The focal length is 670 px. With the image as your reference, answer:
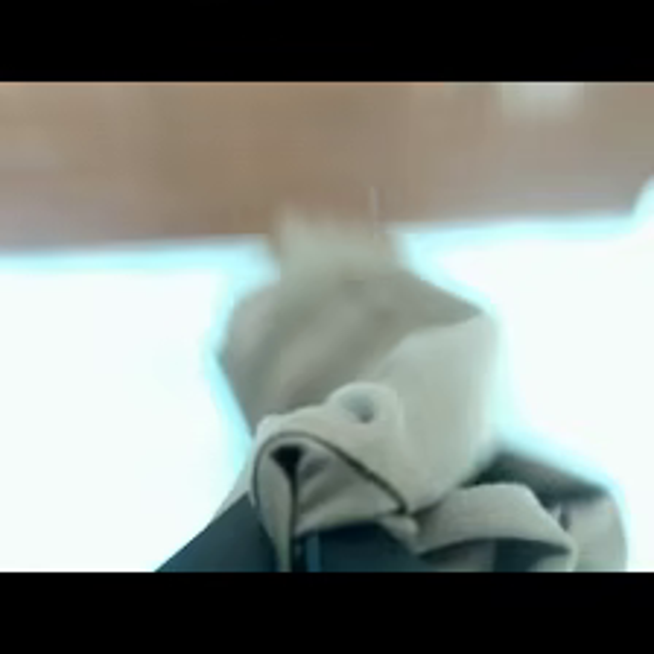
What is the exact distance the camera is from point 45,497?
19.56 inches

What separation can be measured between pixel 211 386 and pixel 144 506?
100mm

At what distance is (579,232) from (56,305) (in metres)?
0.411

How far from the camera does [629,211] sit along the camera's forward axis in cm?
50.6

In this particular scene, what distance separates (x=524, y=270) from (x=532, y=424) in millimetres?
120

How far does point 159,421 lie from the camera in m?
0.500

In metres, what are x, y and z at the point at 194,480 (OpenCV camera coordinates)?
(-0.066, 0.086, 0.489)

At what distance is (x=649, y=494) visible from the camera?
451mm

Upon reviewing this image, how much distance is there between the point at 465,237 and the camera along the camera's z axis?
1.709ft

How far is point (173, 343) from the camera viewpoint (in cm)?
51.8

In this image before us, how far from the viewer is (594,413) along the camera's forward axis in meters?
0.467

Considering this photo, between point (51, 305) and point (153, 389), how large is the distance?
0.374 feet

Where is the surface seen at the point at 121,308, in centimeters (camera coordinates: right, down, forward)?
(-12.9, -4.4, 53.0)

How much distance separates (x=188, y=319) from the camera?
1.713ft

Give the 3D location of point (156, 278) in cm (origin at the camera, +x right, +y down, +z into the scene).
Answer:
(-10.2, -6.8, 53.4)

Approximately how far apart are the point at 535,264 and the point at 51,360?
0.379 meters

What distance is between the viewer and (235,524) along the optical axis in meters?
0.154

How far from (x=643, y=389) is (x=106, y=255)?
415mm
